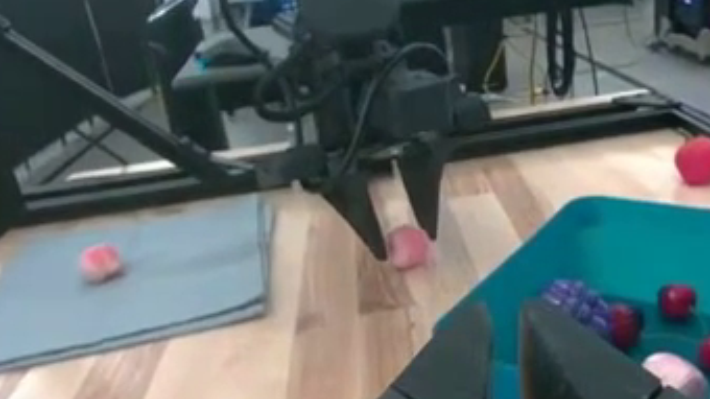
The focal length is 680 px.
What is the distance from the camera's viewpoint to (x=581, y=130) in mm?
733

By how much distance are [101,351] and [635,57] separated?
475.3 cm

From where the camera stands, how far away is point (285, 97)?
1.606 ft

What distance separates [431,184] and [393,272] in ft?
0.244

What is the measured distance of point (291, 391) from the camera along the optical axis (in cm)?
39.9

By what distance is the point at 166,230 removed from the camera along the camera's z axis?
0.661m

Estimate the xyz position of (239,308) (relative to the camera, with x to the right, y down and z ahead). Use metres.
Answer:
(-0.081, 0.078, 0.495)

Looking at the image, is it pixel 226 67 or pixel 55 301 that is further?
pixel 226 67

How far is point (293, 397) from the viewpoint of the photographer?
15.44 inches

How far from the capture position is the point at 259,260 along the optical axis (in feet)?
1.854

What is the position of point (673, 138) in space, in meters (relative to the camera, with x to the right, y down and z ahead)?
(0.342, -0.065, 0.690)

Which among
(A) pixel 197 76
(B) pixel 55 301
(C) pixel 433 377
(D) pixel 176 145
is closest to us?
(C) pixel 433 377

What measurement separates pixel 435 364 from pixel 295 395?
33.1 centimetres

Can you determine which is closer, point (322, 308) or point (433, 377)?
point (433, 377)

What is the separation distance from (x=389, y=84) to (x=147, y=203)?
37.7 cm

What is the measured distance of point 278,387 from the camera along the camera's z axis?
0.405 metres

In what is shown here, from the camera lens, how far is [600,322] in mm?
344

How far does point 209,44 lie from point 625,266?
918mm

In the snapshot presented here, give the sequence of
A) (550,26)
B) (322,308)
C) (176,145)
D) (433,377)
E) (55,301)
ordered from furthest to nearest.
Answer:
(550,26) → (176,145) → (55,301) → (322,308) → (433,377)

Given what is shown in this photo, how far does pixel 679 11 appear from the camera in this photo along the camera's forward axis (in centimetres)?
449.1

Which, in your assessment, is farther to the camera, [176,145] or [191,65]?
[191,65]

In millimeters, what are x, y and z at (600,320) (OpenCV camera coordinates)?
(130, 64, 345)

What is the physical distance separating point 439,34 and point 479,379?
1.087 meters
